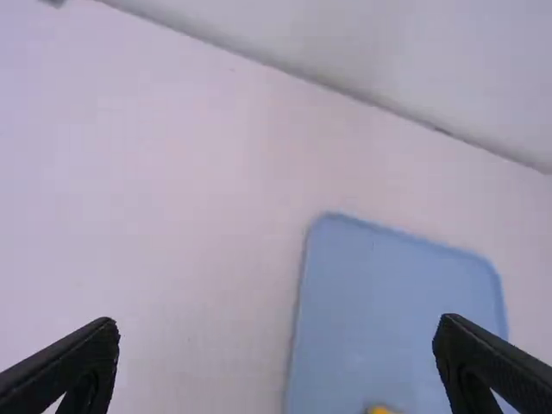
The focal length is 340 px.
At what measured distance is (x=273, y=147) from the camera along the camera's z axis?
41.4cm

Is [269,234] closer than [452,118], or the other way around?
[269,234]

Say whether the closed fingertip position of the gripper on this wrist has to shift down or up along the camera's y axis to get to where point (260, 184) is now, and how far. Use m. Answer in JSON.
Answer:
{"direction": "up", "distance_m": 0.066}

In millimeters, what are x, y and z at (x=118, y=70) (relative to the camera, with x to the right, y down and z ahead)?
(-181, -161, 383)

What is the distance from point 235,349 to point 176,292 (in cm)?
7.8

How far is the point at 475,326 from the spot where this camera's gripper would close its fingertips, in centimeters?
5.0

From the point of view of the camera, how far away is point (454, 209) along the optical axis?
47.7 centimetres

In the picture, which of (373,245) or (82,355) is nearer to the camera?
(82,355)

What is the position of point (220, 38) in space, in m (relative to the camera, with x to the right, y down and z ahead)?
(-0.075, -0.227, 0.441)

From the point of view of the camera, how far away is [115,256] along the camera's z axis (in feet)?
1.02

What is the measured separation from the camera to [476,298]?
1.416ft

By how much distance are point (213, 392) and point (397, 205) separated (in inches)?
12.17

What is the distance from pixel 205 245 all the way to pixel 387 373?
0.23 m

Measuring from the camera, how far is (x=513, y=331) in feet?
1.42

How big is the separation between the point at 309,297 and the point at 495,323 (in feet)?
0.85

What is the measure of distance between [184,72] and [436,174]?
374 millimetres

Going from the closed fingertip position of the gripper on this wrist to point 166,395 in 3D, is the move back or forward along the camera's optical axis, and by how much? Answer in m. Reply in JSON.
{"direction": "forward", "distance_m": 0.192}

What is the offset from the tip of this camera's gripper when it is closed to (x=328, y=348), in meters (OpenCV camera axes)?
(0.052, 0.106, 0.251)

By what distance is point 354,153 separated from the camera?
0.45m

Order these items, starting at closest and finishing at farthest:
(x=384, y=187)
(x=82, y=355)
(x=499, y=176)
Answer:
1. (x=82, y=355)
2. (x=384, y=187)
3. (x=499, y=176)

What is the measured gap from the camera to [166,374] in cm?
29.2

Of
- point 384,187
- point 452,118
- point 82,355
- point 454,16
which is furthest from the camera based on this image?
point 452,118

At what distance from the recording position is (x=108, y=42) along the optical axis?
1.285ft

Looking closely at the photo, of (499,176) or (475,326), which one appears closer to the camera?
(475,326)

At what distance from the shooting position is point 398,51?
418 millimetres

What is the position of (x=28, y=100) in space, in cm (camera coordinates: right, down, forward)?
(-25.1, -11.1, 33.7)

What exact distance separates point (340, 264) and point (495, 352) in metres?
0.32
